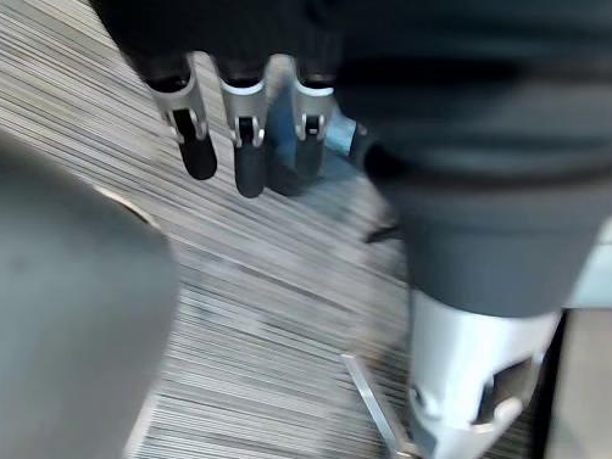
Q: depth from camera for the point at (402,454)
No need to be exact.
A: Approx. 0.67 m
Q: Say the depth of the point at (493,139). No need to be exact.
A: Approx. 0.05 m
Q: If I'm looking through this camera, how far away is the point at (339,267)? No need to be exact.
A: Approx. 0.75 m
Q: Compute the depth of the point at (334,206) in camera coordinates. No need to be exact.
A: Approx. 0.76 m
